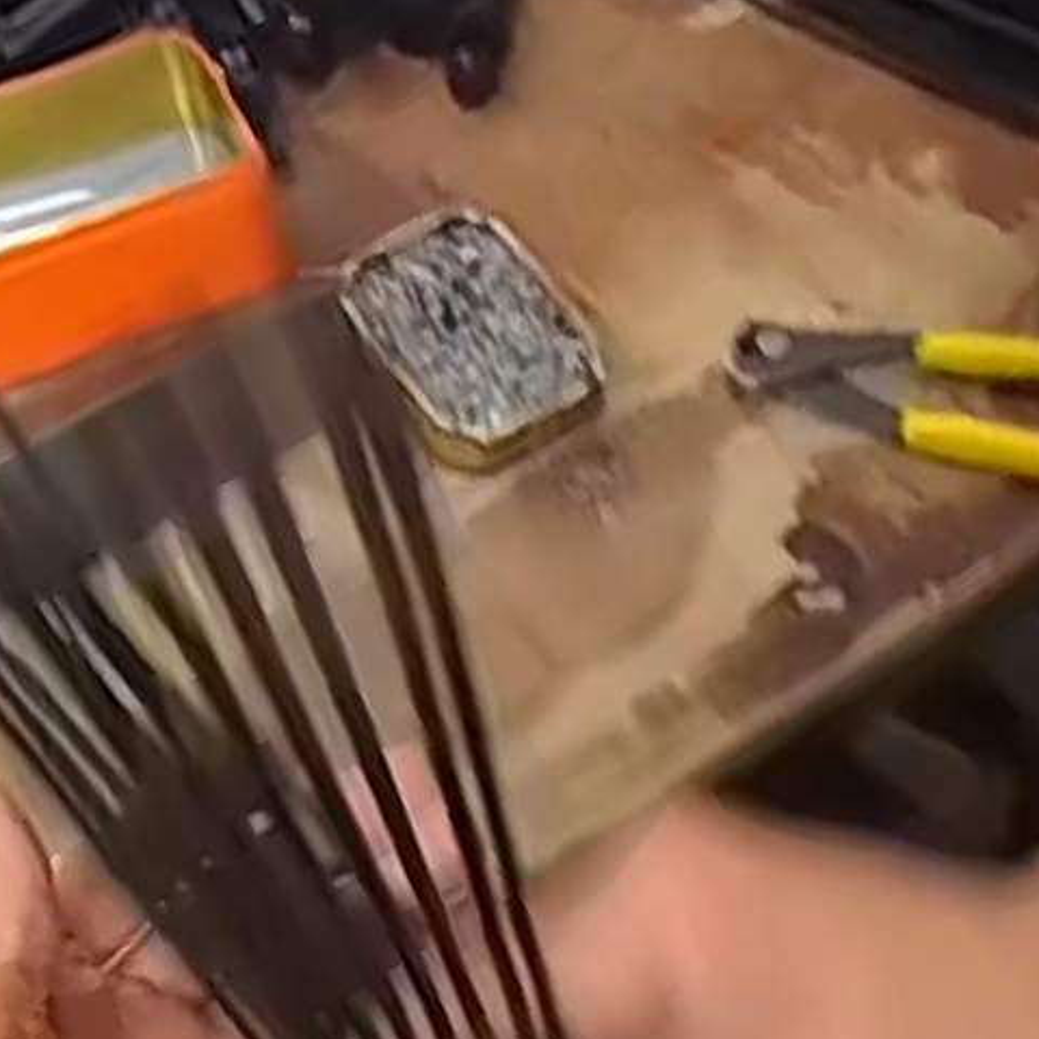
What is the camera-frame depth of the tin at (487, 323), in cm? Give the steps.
Edge pixels: (411, 220), (546, 442)
True size across the view ~ 8.2 cm
Size in pixels = sqrt((546 - 411)**2 + (442 - 220)**2) = 260 px
Focal length ~ 1670 px
Distance = focal length * true size / size in pixels = 1670 * 8.2 / 260 = 52.7 cm
